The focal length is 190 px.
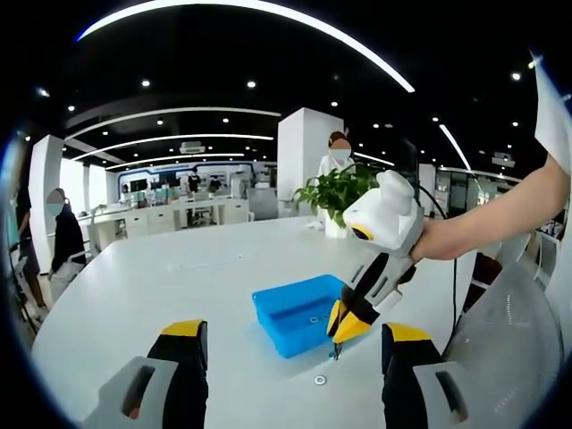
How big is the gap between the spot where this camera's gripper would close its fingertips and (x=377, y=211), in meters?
0.12

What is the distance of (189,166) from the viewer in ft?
13.96

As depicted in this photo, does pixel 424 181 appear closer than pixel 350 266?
No

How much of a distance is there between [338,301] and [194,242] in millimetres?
720

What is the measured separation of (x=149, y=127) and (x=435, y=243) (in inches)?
194.55

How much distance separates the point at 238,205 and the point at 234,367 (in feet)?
8.82

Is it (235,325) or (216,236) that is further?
(216,236)

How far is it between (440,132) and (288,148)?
137.38 inches

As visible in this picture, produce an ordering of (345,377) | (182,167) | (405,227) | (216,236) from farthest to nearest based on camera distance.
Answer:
(182,167) → (216,236) → (345,377) → (405,227)

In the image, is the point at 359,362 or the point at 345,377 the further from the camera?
the point at 359,362

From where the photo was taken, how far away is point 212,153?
4413 millimetres

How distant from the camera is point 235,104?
276.8 centimetres

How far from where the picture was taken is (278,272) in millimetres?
512

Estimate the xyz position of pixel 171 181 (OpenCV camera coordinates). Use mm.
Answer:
(-3342, -1369, 4108)

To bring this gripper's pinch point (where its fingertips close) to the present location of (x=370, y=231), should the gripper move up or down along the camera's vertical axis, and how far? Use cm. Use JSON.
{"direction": "up", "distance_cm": 6.0}

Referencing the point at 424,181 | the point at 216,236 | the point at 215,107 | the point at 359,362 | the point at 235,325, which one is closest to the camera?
the point at 359,362

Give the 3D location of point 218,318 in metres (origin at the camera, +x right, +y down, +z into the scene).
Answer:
(-0.145, 0.160, 0.307)

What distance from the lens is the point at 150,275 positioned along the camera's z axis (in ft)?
1.40

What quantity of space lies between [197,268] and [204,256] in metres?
0.10

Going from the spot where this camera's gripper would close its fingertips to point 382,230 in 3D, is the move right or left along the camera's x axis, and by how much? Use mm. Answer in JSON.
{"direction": "right", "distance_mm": 81}

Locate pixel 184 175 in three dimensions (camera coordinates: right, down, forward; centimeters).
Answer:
(-298.4, -153.7, 424.4)

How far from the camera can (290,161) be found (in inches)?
126.99

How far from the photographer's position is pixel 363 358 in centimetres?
22.0

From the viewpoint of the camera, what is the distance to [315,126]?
2.89 meters

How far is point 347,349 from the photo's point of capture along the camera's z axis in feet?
0.79

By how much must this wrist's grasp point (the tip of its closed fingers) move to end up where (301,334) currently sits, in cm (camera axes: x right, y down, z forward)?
(0.4, 7.6, 10.8)

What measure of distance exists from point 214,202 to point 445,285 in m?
2.94
